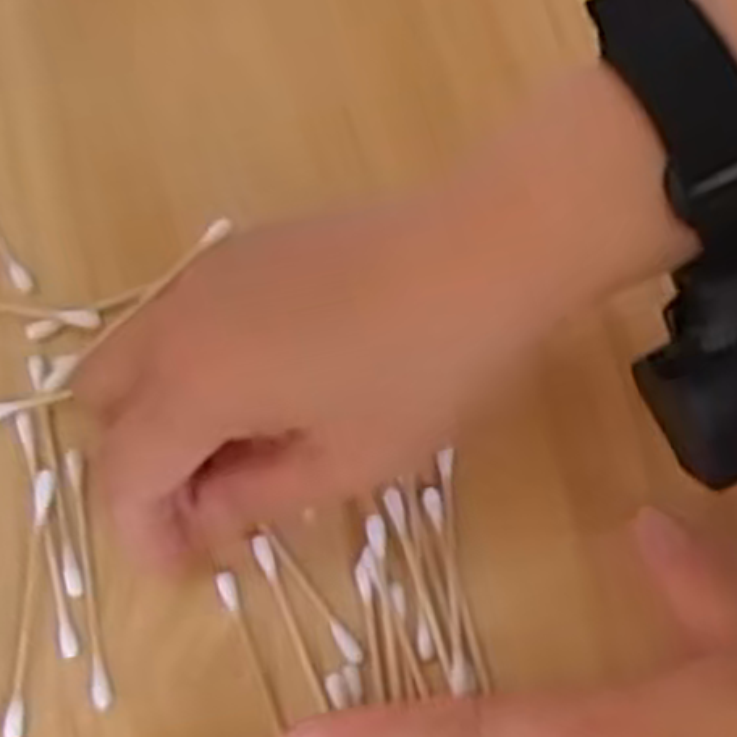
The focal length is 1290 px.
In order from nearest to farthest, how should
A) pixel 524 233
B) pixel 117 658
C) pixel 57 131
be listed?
pixel 524 233
pixel 117 658
pixel 57 131

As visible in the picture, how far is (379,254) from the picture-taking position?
0.930 ft

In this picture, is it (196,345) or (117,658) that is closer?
(196,345)

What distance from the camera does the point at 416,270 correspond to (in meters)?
0.28

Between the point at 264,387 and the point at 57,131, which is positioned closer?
the point at 264,387

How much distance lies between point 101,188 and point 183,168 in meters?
0.03

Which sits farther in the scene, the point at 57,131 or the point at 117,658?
the point at 57,131

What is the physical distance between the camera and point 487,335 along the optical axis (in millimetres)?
275

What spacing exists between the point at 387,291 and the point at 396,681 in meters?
0.11

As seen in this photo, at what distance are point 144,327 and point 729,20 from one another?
5.91 inches

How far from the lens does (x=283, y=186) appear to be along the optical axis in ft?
1.35

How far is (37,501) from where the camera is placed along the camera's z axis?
35.8cm

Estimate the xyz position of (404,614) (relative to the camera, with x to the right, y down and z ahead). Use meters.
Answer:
(0.010, 0.065, 0.336)

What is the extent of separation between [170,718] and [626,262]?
16.8cm

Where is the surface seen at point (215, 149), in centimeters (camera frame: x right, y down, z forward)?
(-4.8, -7.0, 42.4)

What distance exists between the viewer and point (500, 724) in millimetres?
297

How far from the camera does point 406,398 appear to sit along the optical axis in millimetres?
282

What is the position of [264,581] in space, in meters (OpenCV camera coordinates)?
(-0.028, 0.057, 0.347)

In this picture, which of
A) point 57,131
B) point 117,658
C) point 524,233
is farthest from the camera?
point 57,131

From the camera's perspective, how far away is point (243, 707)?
33.4 centimetres

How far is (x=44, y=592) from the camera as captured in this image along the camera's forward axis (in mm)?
351

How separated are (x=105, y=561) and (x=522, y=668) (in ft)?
0.38

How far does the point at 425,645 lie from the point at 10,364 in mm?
145
